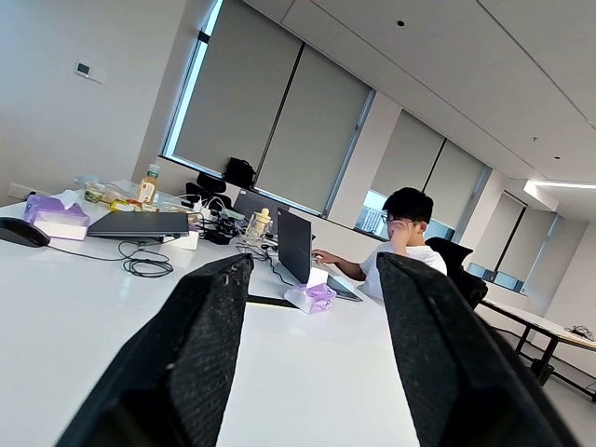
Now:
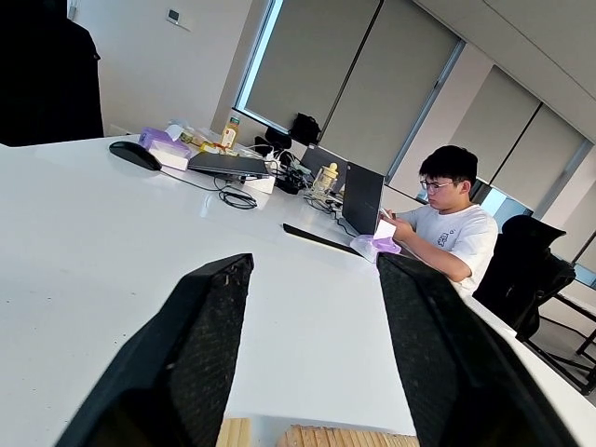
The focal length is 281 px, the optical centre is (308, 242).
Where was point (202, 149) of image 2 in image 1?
[113, 208]
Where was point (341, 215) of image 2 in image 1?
[277, 260]
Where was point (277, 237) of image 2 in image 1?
hidden
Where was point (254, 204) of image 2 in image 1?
[170, 268]
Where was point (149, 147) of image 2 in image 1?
[34, 220]
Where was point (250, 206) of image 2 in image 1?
[166, 271]
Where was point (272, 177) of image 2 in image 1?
[194, 232]
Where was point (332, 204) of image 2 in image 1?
[269, 248]
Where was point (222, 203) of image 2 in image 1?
[127, 275]
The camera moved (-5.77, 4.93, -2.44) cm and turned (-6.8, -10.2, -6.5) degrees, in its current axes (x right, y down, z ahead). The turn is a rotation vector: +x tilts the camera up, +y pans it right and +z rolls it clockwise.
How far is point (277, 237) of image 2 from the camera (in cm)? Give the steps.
Same point in image 1: hidden, so can't triangulate
Depth by eye ≈ 59.9 cm
